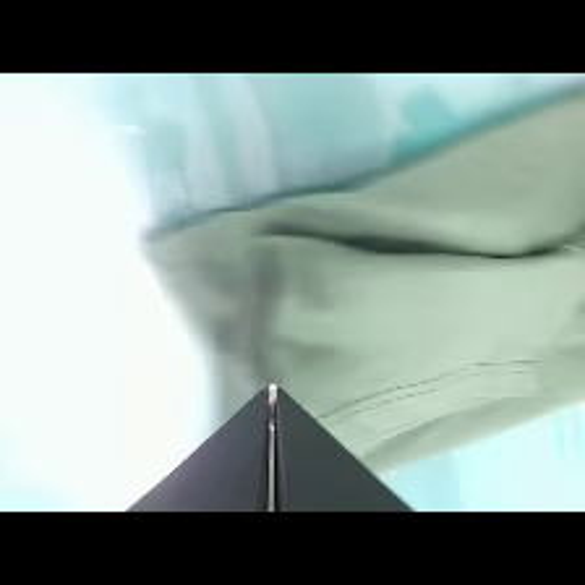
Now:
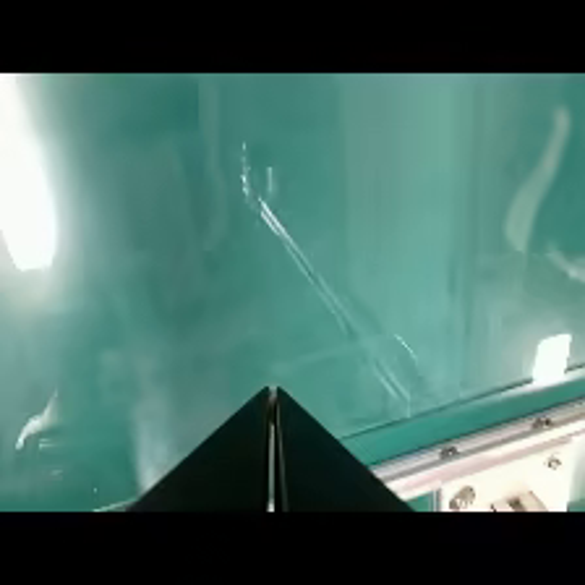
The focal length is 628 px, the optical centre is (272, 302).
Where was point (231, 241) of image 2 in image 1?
out of view
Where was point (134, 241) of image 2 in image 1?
out of view
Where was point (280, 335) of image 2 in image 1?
out of view
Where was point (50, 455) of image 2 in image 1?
out of view
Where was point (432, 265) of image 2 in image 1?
out of view
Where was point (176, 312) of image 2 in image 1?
out of view
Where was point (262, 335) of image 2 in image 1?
out of view
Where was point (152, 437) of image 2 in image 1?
out of view
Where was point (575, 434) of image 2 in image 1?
out of view
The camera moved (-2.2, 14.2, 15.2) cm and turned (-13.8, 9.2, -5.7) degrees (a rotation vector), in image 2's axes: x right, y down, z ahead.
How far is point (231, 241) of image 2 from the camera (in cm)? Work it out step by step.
In image 1: out of view, so can't triangulate
Depth ≈ 31.4 cm
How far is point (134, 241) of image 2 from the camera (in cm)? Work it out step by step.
In image 1: out of view, so can't triangulate
Depth ≈ 30.1 cm
